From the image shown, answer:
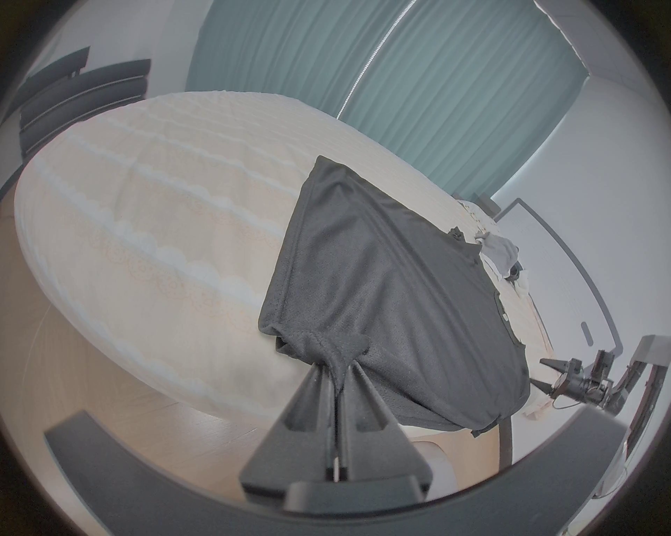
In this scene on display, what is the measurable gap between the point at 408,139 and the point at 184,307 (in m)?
1.785

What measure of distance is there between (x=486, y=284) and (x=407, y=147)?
144.6cm

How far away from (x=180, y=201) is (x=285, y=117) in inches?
21.41

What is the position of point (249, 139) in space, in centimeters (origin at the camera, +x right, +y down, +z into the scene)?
(-15.5, -23.1, 26.3)

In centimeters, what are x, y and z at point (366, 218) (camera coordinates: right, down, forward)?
(4.3, -6.9, 24.9)

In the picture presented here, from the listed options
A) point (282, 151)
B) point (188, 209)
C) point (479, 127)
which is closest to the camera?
point (188, 209)

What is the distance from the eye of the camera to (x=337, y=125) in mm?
785

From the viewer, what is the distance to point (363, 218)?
0.245 m

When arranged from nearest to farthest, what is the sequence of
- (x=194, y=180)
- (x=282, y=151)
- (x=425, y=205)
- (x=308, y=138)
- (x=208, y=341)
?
(x=208, y=341), (x=194, y=180), (x=282, y=151), (x=308, y=138), (x=425, y=205)

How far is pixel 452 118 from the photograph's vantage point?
3.523ft

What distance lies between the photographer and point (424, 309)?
19.9 cm

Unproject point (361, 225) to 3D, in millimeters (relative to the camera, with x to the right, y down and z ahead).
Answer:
(33, -55, 230)

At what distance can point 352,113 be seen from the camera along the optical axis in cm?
119.1

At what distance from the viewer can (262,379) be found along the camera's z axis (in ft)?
0.326

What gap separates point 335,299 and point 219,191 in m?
0.162

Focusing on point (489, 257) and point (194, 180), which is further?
point (489, 257)

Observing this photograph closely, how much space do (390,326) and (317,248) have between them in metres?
0.101

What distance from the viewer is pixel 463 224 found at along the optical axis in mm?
762

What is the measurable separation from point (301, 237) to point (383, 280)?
9.7cm

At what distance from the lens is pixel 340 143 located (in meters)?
0.517

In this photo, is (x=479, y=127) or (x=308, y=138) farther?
(x=479, y=127)

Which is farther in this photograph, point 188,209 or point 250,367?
point 188,209

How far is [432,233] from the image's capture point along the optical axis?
388 millimetres
